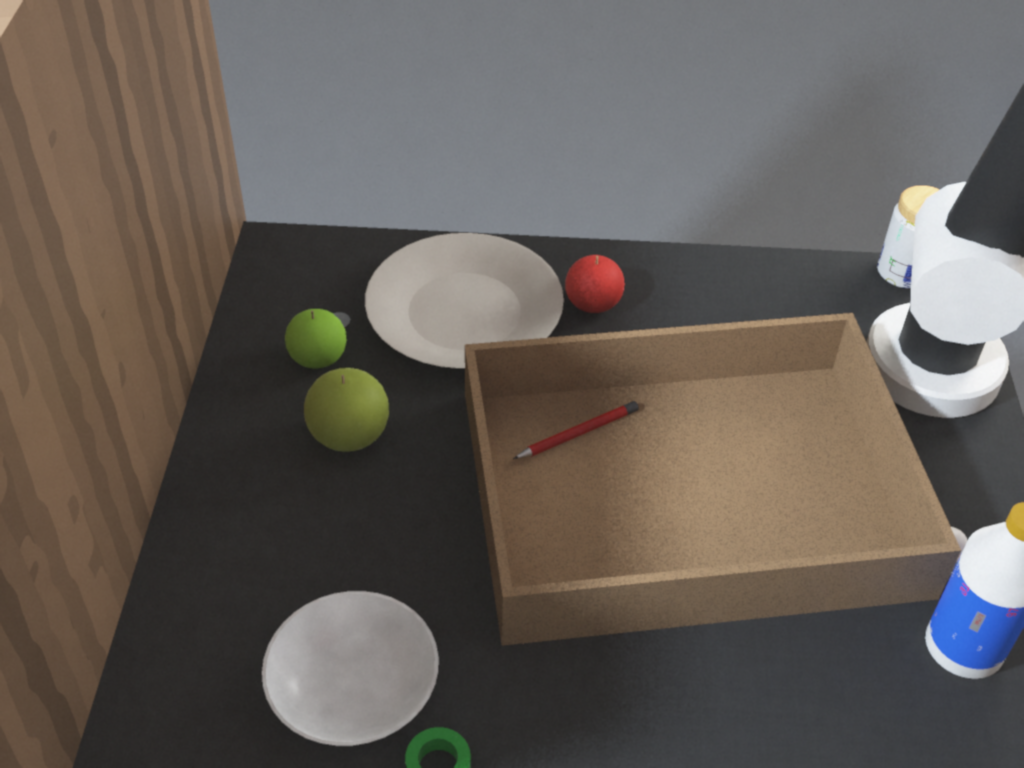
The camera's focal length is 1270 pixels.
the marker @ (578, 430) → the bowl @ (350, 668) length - 0.34 m.
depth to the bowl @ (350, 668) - 1.09 m.
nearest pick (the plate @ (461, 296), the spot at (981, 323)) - The spot at (981, 323).
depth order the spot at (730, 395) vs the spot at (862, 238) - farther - The spot at (862, 238).
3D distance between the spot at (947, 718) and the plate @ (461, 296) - 0.66 m.
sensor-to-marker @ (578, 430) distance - 1.27 m.
